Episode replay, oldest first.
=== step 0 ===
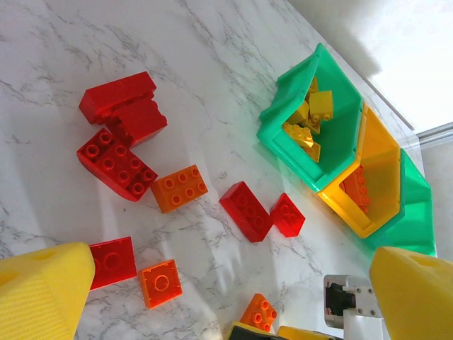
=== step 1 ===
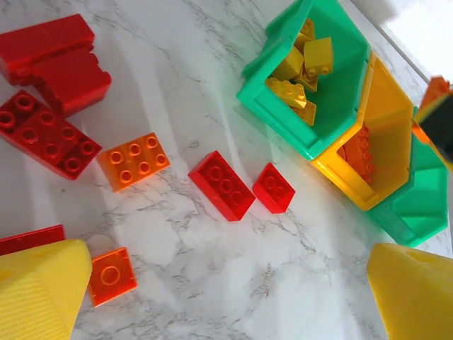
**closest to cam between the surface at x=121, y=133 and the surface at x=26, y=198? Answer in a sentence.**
Between the surface at x=26, y=198 and the surface at x=121, y=133, the nearer to the camera turns out to be the surface at x=26, y=198.

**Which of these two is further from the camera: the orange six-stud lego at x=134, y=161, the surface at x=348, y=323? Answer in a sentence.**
Of the orange six-stud lego at x=134, y=161 and the surface at x=348, y=323, the one farther from the camera is the surface at x=348, y=323.

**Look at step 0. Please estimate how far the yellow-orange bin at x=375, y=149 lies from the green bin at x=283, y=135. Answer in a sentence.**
A string stretched from the yellow-orange bin at x=375, y=149 to the green bin at x=283, y=135 would measure 24.4 centimeters.

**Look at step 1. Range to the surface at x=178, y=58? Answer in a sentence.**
From the lens, the surface at x=178, y=58 is about 28.5 centimeters away.

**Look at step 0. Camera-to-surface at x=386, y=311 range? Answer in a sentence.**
The depth at the surface at x=386, y=311 is 8.9 centimeters.

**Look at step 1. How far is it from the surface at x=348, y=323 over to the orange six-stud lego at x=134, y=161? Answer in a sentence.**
The Euclidean distance from the surface at x=348, y=323 to the orange six-stud lego at x=134, y=161 measures 33.7 centimeters.

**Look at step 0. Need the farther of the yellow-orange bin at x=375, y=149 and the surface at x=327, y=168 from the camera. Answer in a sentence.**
Between the yellow-orange bin at x=375, y=149 and the surface at x=327, y=168, the greater distance from the camera belongs to the yellow-orange bin at x=375, y=149.

